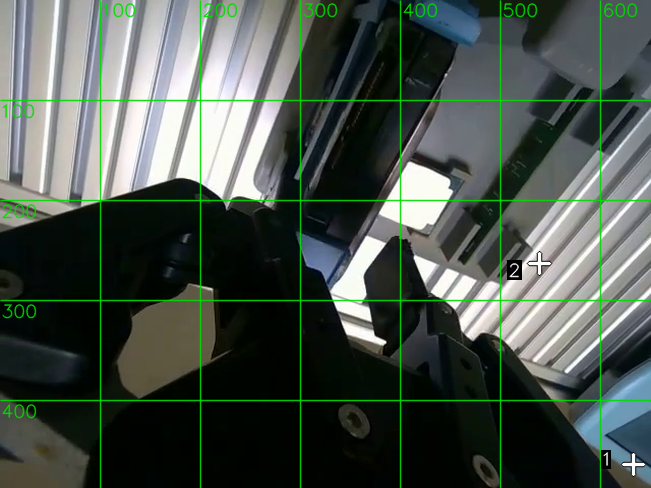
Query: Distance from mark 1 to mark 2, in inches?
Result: 10.6
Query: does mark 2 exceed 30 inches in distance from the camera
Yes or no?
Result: no
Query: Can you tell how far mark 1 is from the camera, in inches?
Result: 16.2
